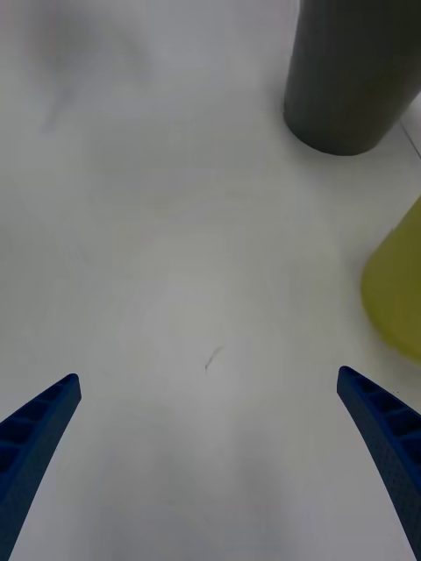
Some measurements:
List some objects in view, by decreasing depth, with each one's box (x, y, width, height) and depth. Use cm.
- dark gray cup: [284, 0, 137, 155]; 35.9 cm
- yellow cup: [361, 197, 60, 164]; 33.5 cm

